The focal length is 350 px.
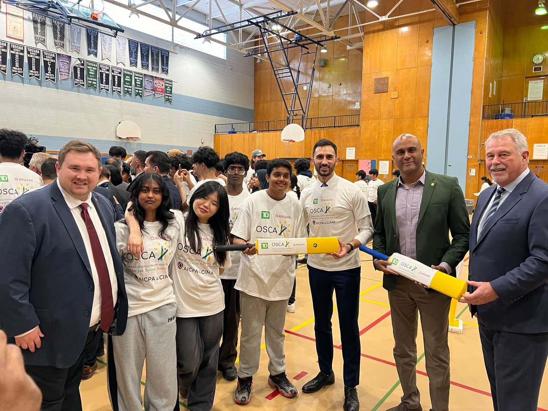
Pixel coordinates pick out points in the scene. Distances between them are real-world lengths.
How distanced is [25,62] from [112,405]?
1406cm

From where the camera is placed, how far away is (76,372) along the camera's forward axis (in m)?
1.98

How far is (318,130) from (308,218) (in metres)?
14.8

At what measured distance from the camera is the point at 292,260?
9.50 ft

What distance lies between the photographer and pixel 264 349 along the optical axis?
12.4 ft

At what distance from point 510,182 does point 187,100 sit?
59.1 feet

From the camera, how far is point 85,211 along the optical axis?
192 cm

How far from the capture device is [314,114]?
20.4 metres

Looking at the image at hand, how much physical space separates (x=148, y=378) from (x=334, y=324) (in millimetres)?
2723

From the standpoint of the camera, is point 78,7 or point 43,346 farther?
point 78,7

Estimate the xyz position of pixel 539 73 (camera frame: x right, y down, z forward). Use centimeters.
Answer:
(1144, -569, 1491)

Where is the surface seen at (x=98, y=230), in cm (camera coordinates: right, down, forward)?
(-101, 15, 198)

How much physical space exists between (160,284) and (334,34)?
49.3 ft

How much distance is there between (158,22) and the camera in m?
16.6

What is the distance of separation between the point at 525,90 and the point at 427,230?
17064 millimetres

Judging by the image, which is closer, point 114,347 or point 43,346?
point 43,346

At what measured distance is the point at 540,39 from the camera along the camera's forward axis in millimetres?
14867

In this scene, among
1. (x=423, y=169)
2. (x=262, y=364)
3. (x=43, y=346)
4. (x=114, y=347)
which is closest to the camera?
(x=43, y=346)

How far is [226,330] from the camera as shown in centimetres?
323

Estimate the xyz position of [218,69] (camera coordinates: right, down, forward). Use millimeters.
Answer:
(-3144, -7699, 19609)

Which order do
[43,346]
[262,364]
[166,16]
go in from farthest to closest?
[166,16]
[262,364]
[43,346]

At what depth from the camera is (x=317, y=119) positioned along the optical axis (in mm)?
20125

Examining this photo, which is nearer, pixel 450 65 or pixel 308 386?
pixel 308 386
